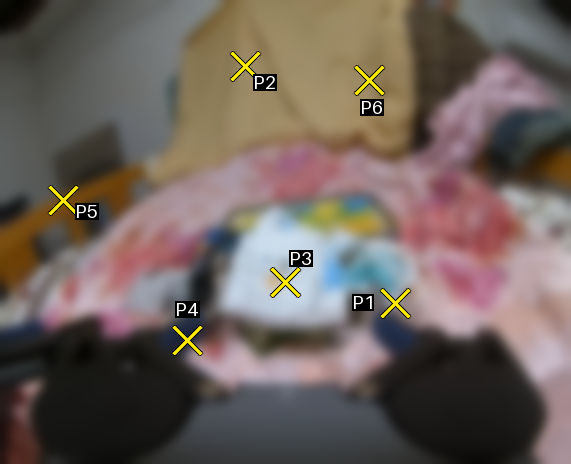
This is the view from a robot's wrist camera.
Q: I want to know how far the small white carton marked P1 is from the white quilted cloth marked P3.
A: 11.0 cm
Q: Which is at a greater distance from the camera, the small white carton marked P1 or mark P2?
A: mark P2
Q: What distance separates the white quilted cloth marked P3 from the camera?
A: 25.2 cm
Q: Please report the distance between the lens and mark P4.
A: 10.8 cm
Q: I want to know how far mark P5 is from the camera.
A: 51.4 cm
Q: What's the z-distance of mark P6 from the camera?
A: 92.4 cm
